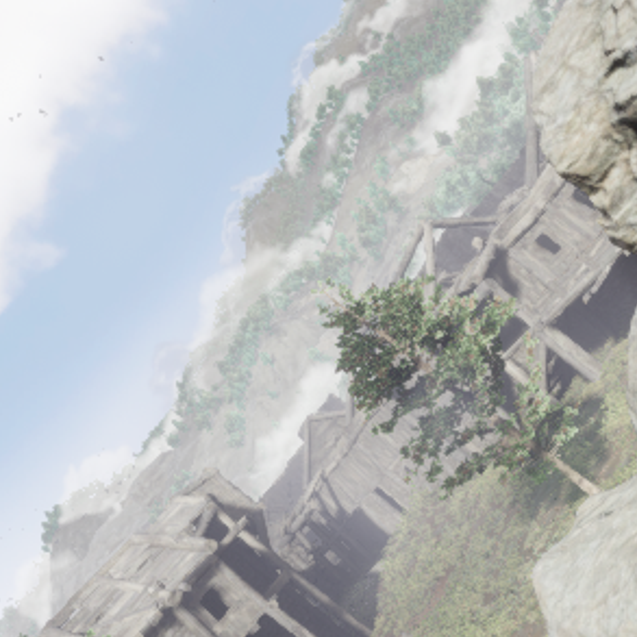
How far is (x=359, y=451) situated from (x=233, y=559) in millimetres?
10696

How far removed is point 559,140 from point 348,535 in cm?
3557

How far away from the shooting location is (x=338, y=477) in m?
41.6

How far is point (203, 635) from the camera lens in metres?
23.8

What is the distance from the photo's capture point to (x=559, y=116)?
7.98 meters

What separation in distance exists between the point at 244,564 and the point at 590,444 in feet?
57.4

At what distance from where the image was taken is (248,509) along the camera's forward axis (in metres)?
32.2

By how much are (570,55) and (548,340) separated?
16.8 m

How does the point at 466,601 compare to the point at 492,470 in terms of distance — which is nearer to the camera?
the point at 466,601

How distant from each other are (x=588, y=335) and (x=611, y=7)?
64.5 feet

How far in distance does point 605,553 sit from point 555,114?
592cm

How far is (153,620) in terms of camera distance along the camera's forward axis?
76.1 feet

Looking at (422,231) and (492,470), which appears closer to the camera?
(492,470)

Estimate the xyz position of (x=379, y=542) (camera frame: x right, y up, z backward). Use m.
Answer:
(3.89, -13.99, -42.66)

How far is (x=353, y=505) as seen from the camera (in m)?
42.3

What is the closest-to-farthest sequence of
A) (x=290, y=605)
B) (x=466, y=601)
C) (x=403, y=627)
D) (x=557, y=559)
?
1. (x=557, y=559)
2. (x=466, y=601)
3. (x=403, y=627)
4. (x=290, y=605)

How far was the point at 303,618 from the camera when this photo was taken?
29.9 m

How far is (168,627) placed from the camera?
78.2 feet

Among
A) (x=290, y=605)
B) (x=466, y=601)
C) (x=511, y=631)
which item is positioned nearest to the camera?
(x=511, y=631)

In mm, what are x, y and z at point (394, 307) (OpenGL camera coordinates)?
(1854, 220, -16489)

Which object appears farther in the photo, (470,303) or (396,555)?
(396,555)

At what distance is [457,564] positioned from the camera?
2384 cm

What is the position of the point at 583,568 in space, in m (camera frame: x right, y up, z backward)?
(3.81, -3.59, -9.70)
